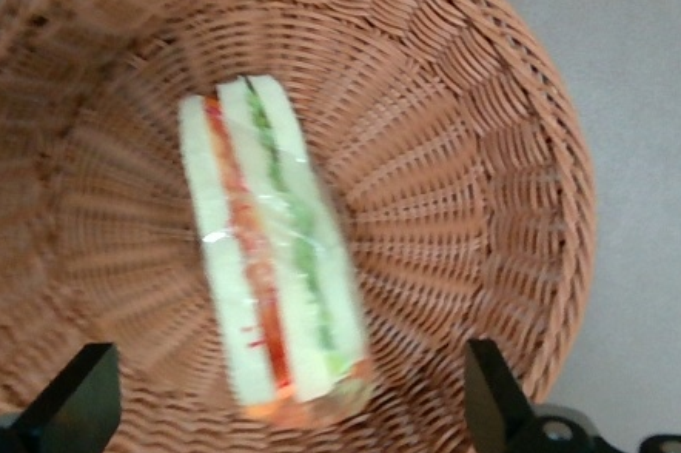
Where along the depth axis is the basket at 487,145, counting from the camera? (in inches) 11 in
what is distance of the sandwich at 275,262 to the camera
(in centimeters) 21 cm
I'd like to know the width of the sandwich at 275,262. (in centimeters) 5 cm
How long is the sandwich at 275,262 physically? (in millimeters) 148 mm
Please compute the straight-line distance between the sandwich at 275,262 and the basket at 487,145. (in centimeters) 13 cm
